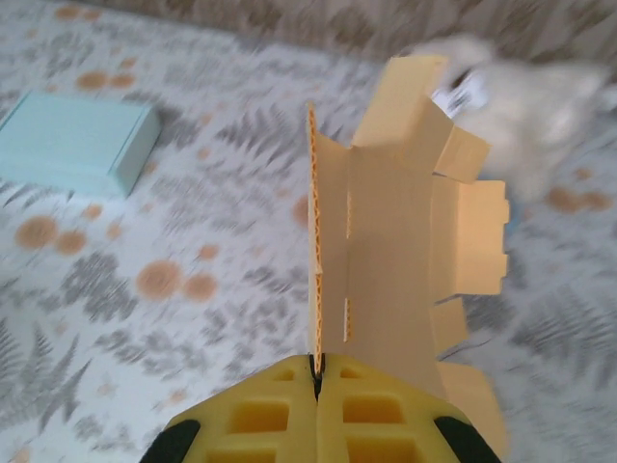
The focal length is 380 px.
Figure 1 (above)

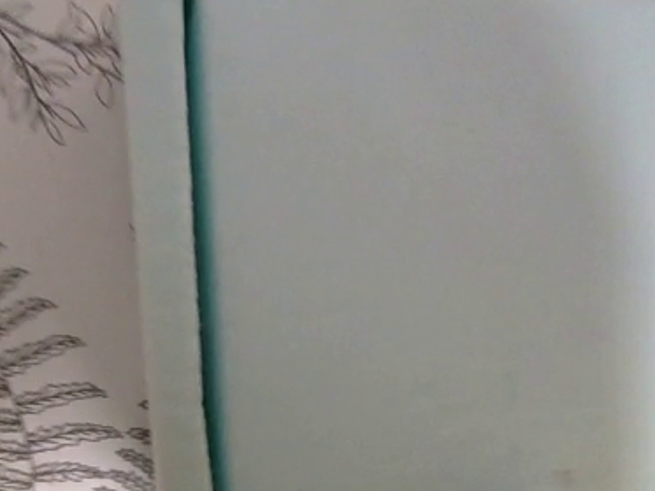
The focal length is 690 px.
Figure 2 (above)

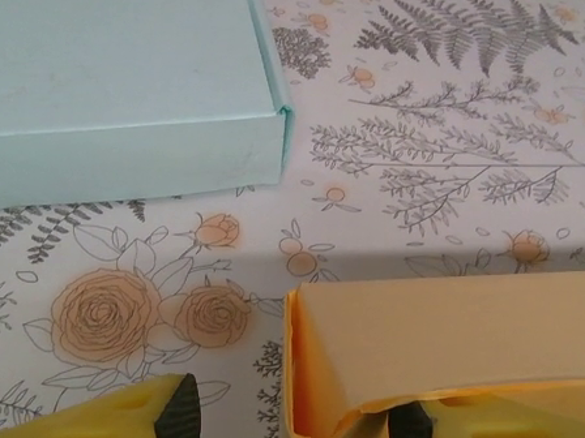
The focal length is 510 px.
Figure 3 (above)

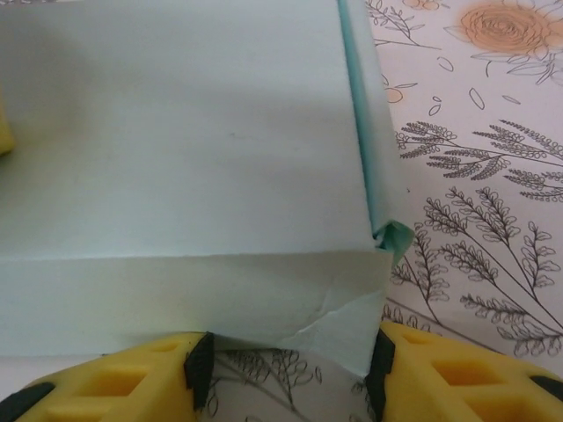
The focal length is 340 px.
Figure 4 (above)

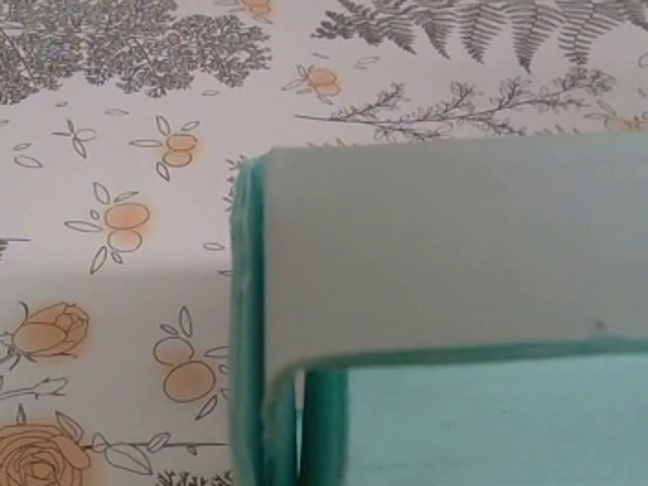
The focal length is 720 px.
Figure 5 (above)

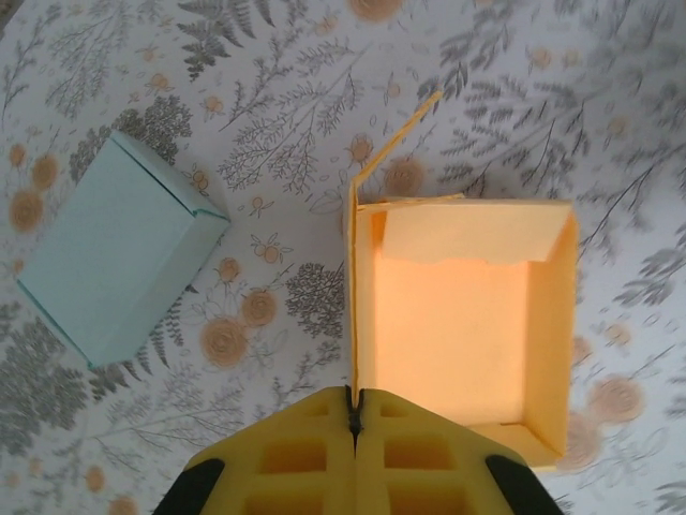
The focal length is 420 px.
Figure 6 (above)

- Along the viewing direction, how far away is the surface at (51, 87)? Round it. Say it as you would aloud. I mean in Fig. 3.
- Twenty centimetres.
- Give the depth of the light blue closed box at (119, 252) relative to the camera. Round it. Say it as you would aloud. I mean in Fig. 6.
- Thirty-one centimetres.
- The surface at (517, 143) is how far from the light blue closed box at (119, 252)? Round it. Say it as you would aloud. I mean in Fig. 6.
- Twenty-nine centimetres.
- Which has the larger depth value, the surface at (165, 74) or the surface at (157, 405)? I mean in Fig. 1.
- The surface at (165, 74).
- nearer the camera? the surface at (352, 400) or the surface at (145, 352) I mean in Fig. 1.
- The surface at (352, 400).
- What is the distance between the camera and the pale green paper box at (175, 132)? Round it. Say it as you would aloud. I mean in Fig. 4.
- Eight centimetres.
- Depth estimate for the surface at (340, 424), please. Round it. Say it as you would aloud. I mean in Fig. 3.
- Nine centimetres.
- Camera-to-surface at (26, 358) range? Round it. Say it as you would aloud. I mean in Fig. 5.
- Seventeen centimetres.
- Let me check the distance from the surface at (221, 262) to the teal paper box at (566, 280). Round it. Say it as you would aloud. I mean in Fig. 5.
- Fifteen centimetres.
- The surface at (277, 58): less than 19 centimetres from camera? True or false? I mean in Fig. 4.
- True.
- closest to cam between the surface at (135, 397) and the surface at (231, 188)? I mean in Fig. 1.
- The surface at (135, 397).
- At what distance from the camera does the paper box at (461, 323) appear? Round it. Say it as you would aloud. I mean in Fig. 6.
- Twenty-six centimetres.
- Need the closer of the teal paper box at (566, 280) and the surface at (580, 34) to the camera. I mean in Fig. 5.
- The teal paper box at (566, 280).
